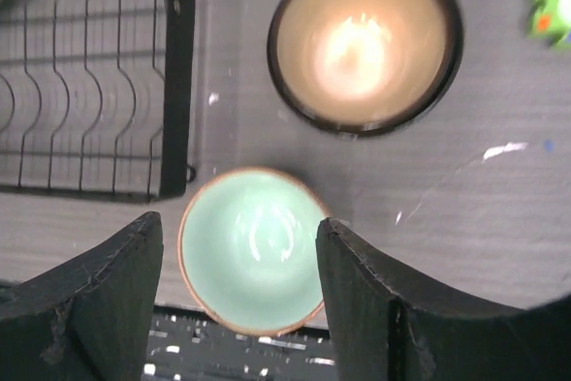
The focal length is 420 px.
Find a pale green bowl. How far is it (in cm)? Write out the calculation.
Location: (254, 248)
Opposite edges: (248, 334), (255, 167)
Size in the image = √((255 − 248)² + (334 − 167)²) = 167 px
Physical size ≈ 12.2 cm
Depth = focal length × physical size ÷ size in the image = 420 × 12.2 ÷ 167 = 30.7 cm
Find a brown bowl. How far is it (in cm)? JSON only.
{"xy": [364, 40], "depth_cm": 30.9}
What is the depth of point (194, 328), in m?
0.384
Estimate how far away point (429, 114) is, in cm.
31.9
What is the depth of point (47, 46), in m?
0.418
